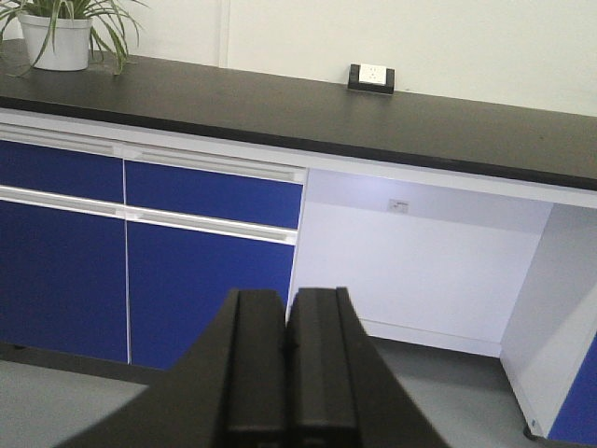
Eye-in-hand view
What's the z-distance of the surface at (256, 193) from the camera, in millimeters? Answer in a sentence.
From where the picture was taken, the surface at (256, 193) is about 992 mm away.
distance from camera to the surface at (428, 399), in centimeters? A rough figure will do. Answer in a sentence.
Relative to the camera, the surface at (428, 399) sits at a depth of 135 cm.
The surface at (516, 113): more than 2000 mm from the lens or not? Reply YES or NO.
NO
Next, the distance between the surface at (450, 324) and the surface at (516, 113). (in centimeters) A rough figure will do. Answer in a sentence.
The surface at (450, 324) and the surface at (516, 113) are 69 cm apart.
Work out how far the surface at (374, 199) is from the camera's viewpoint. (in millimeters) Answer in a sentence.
Looking through the camera, the surface at (374, 199) is about 1332 mm away.
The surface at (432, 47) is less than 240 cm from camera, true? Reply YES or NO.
YES
